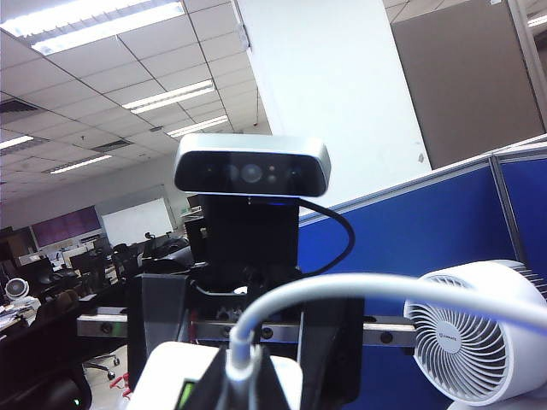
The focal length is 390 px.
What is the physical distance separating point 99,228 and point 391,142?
4554 mm

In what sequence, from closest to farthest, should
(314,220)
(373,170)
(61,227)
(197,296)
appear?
(197,296)
(314,220)
(373,170)
(61,227)

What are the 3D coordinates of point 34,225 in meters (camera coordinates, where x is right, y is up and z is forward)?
(-3.341, -0.293, 5.355)

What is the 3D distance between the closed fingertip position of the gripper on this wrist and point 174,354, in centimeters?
3.1

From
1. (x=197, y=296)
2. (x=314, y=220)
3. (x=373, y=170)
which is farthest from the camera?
(x=373, y=170)

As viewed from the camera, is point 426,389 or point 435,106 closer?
point 426,389

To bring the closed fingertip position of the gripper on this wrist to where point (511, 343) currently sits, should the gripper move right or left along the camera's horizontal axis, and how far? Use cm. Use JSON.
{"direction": "right", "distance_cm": 30.2}

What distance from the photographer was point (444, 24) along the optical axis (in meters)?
1.916

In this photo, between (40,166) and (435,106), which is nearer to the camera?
(435,106)

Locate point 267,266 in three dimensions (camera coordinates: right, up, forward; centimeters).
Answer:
(-0.6, -3.2, 20.1)

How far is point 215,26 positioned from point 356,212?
139.45 inches

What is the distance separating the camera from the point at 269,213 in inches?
8.11

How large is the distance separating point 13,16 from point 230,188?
3345 mm

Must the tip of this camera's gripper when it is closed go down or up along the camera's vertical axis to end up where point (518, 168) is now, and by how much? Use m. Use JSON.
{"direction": "up", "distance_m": 0.099}

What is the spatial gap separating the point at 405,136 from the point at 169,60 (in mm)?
2993

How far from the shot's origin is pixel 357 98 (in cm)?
190.4

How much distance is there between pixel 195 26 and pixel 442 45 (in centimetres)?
246.9

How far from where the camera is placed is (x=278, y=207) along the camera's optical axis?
8.10 inches

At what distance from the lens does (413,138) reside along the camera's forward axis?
6.245 feet

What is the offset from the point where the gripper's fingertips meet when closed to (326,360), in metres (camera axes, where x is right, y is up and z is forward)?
(0.030, -0.029, 0.070)

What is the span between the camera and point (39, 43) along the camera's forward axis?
307.6 centimetres

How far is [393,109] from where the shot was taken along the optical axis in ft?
6.247

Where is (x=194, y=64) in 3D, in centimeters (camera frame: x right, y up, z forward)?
(-92.9, 154.2, 431.6)

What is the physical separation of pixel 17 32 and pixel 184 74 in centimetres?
186.6

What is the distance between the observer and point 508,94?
192.0 cm

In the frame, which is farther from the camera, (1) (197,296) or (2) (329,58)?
(2) (329,58)

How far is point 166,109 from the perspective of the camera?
210.46 inches
